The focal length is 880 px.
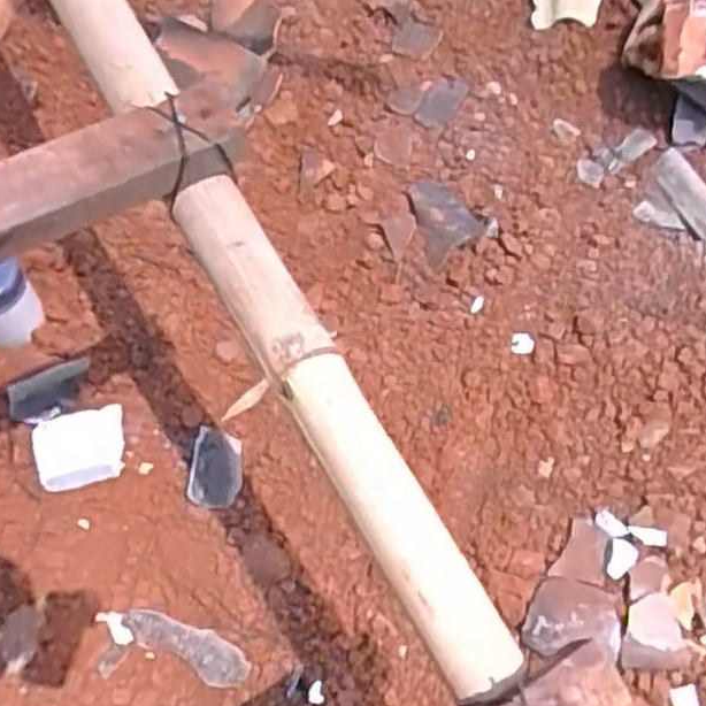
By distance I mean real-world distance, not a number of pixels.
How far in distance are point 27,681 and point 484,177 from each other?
838 millimetres

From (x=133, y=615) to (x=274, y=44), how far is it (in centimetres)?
82.1

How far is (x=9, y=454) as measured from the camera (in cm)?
105.3

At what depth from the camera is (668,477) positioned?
1021mm

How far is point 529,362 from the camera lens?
109.2 cm

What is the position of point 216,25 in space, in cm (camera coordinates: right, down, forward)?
(-20.5, -48.9, 134.0)

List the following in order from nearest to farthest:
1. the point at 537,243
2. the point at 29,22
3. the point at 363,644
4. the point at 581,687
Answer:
the point at 581,687
the point at 363,644
the point at 537,243
the point at 29,22

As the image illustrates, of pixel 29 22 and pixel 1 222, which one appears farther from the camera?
pixel 29 22

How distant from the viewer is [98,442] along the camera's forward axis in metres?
1.04

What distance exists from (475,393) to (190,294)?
1.302ft

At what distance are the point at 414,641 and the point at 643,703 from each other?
0.25 meters

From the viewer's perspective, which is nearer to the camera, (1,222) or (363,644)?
(1,222)

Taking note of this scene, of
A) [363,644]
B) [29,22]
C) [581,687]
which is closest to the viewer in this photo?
[581,687]

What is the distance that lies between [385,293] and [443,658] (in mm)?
642

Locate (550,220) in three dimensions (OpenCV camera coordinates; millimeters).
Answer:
(265, -176, 1185)

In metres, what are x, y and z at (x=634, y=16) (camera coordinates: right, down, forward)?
(0.404, -0.481, 1.273)

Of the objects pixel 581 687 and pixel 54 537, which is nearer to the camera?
pixel 581 687

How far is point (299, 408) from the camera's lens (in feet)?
2.04

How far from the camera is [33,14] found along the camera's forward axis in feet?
4.43

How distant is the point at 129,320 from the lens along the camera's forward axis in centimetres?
115.4

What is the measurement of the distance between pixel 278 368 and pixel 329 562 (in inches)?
16.98

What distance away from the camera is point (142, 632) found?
3.147 feet

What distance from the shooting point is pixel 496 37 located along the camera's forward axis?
51.78 inches
